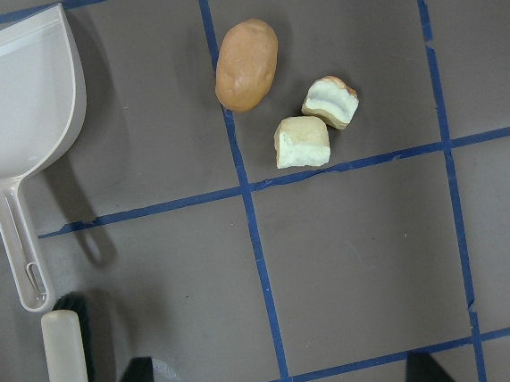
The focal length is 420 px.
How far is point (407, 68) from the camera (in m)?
0.464
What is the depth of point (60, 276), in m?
0.481
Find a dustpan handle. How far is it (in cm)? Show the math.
Position in the image: (18, 234)
Opposite edges: (1, 189), (42, 311)
Size in pixels = sqrt((42 - 1)^2 + (311 - 189)^2) = 129 px
Actual size: about 12.7 cm
Distance = focal length * actual size / size in pixels = 420 * 12.7 / 129 = 41.3 cm
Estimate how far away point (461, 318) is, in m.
0.498
